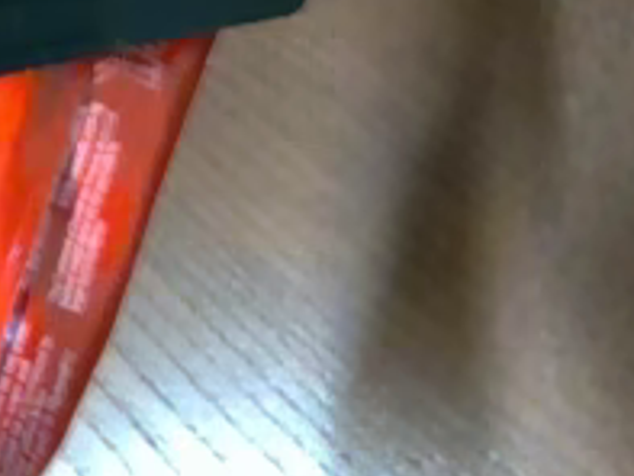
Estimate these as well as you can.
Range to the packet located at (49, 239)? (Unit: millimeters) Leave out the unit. 109
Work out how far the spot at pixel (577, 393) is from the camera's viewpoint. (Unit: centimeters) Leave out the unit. 19.5
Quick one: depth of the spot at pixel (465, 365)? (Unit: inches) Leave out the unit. 7.9
